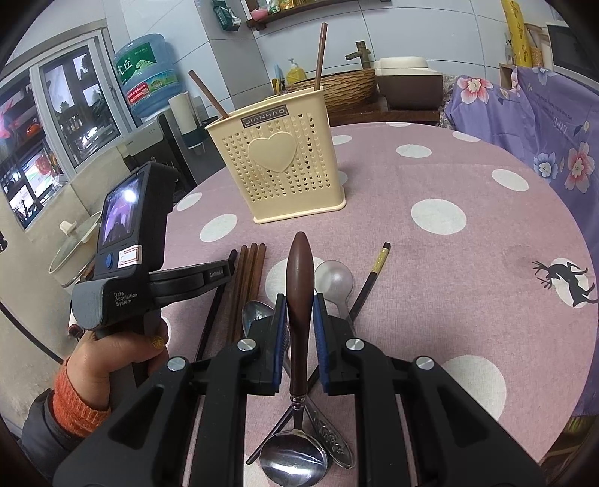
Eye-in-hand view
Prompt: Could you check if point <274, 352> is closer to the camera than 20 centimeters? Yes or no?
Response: yes

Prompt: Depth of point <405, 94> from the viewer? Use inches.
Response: about 22.2 inches

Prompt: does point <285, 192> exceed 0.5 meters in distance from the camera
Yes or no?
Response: no

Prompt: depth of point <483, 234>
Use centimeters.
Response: about 19.7 centimeters

